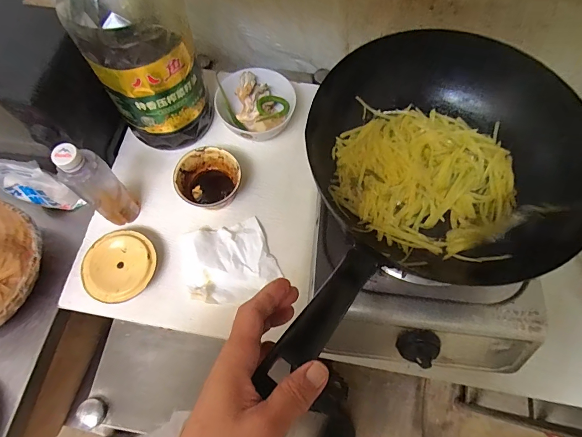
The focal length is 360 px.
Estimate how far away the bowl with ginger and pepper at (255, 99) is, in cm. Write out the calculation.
Endpoints: (213, 104), (296, 104)
Actual span ≈ 15.1 cm
Span in pixels = 296 − 213 = 83 px
Depth = focal length × actual span ÷ span in pixels = 360 × 15.1 ÷ 83 = 65.5 cm
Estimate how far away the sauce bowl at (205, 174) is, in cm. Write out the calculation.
Endpoints: (172, 177), (241, 177)
Actual span ≈ 11.7 cm
Span in pixels = 241 − 172 = 69 px
Depth = focal length × actual span ÷ span in pixels = 360 × 11.7 ÷ 69 = 61.0 cm
